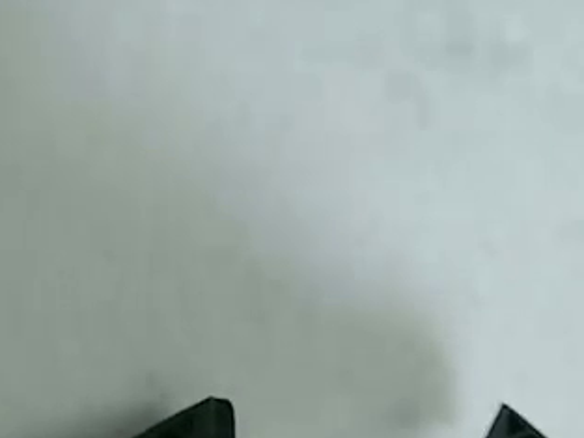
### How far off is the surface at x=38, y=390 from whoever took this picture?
0.125 m

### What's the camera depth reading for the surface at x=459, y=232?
0.134 m

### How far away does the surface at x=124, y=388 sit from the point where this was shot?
0.126 m

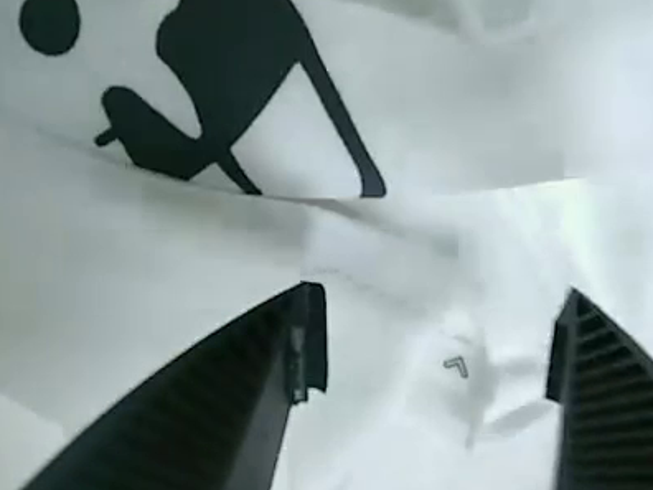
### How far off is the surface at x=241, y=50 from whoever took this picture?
0.149 m

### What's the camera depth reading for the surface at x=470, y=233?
0.162 m

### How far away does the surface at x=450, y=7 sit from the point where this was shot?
0.141 m

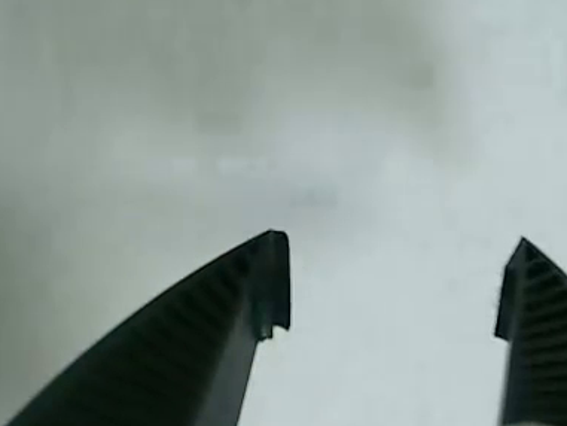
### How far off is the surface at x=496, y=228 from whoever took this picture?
0.155 m

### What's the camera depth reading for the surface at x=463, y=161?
0.151 m

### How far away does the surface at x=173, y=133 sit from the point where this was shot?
0.144 m

